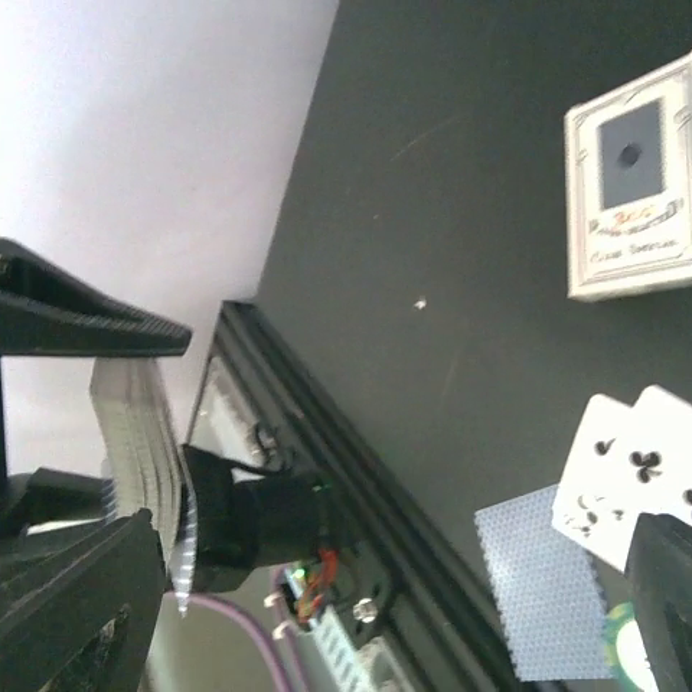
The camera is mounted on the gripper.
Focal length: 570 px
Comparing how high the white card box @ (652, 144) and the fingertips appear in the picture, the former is higher.
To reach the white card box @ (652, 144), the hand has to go right.
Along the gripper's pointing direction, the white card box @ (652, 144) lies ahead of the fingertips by 0.171 m.
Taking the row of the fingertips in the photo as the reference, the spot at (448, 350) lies above it.
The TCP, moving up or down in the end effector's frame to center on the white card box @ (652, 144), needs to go 0.046 m up.
